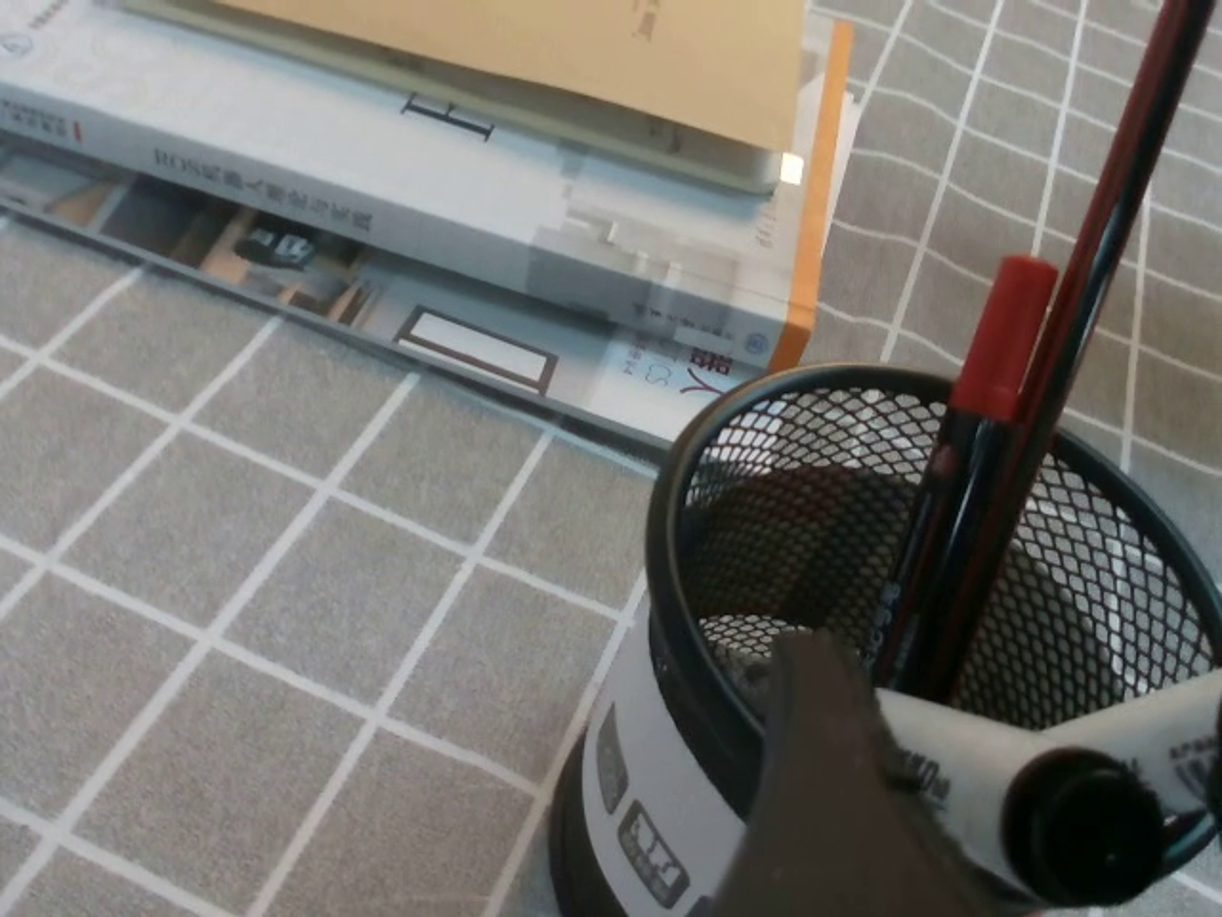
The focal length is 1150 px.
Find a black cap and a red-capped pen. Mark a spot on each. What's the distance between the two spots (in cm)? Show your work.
Black cap: at (1085, 828), depth ≈ 11.5 cm
Red-capped pen: at (1003, 344), depth ≈ 18.3 cm
Difference in the image plane ≈ 5.8 cm
Depth difference = 18.3 - 11.5 = 6.8 cm
Distance = √(difference in the image plane² + depth difference²) = √(5.8² + 6.8²) = 8.9 cm
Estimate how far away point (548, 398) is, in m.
0.308
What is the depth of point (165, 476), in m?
0.268
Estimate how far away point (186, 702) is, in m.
0.234
